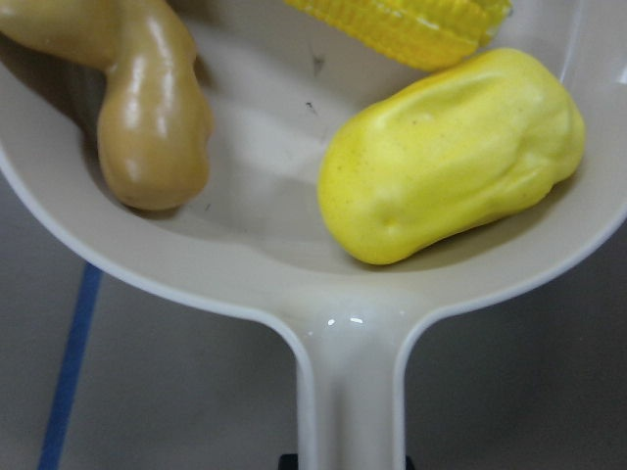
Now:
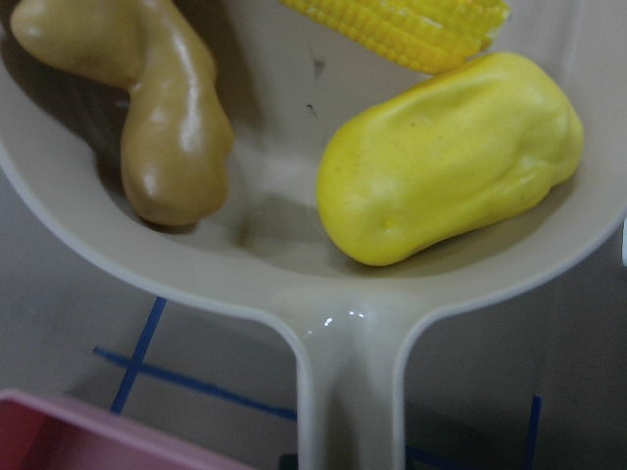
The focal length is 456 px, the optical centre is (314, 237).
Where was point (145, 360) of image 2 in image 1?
out of view
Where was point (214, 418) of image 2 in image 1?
out of view
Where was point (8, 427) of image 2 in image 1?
out of view
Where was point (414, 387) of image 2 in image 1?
out of view
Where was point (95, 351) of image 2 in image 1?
out of view
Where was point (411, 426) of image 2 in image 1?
out of view
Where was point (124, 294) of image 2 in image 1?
out of view
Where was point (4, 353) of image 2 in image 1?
out of view
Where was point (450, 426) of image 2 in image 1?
out of view
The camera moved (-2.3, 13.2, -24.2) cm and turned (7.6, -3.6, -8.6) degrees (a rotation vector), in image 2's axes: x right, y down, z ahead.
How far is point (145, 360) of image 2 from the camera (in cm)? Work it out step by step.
Match in image 1: out of view, so can't triangulate
Estimated depth ~ 41.6 cm
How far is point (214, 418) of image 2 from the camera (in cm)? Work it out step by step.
Match in image 1: out of view, so can't triangulate
Estimated depth ~ 41.5 cm
